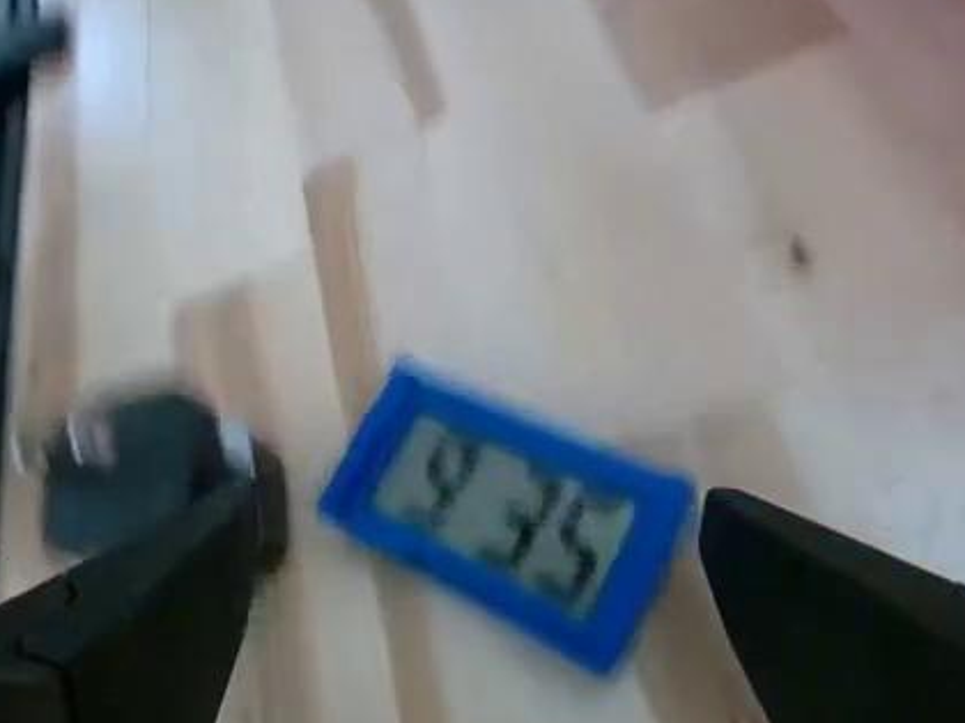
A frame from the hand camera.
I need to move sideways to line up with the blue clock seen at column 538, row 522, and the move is 1.1 centimetres to the right.
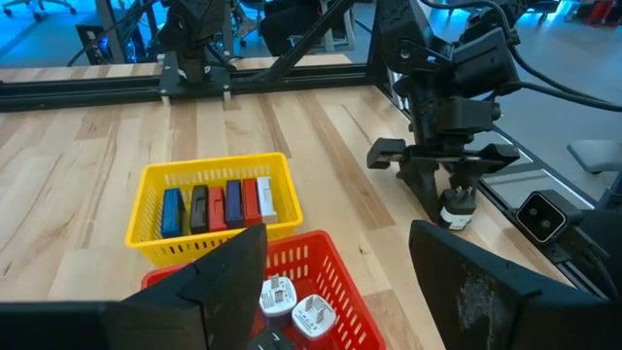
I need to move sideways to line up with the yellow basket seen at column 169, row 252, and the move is 13.7 centimetres to the left.
